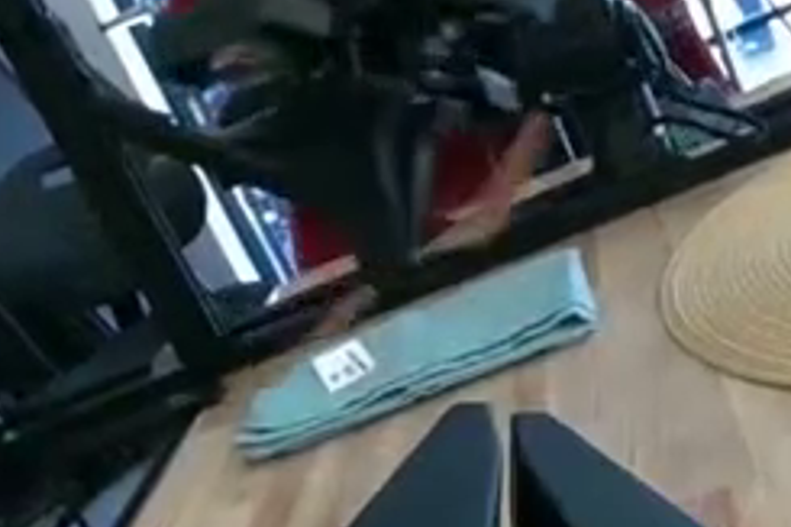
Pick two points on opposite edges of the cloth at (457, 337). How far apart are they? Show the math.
Real size ≈ 24.1 cm
Opposite edges: (245, 421), (588, 287)
Size in the image = √((588 − 245)² + (421 − 287)²) = 368 px
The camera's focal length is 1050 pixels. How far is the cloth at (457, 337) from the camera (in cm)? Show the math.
Depth = focal length × real size / size in the image = 1050 × 24.1 / 368 = 68.8 cm
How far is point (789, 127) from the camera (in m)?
0.721
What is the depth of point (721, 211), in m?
0.670
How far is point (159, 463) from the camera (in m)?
0.717
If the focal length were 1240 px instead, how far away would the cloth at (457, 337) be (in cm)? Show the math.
Depth = focal length × real size / size in the image = 1240 × 24.1 / 368 = 81.2 cm
